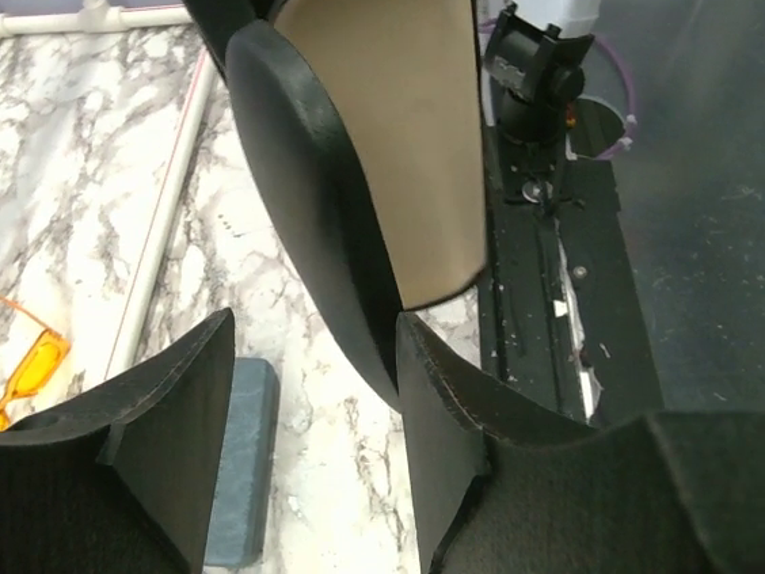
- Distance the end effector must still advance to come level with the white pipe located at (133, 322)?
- The approach-axis offset between the TCP and the white pipe located at (133, 322) is 198 millimeters.
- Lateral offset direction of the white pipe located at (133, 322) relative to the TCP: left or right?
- To center on the white pipe located at (133, 322), the arm must translate left.
